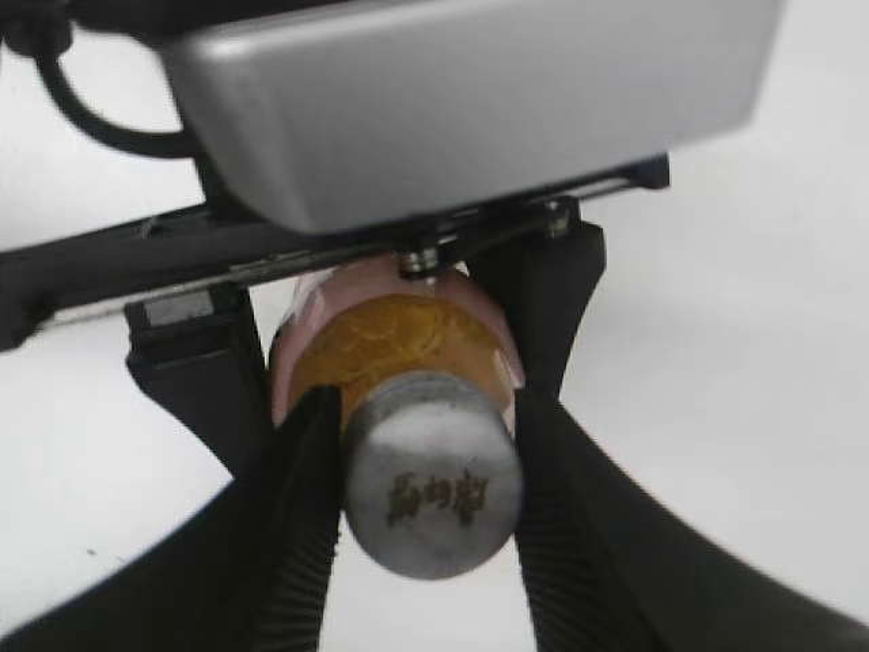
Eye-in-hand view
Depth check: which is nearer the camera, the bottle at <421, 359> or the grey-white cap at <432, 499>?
grey-white cap
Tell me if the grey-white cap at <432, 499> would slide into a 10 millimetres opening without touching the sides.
Nope.
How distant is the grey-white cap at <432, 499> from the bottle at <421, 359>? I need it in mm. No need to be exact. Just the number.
36
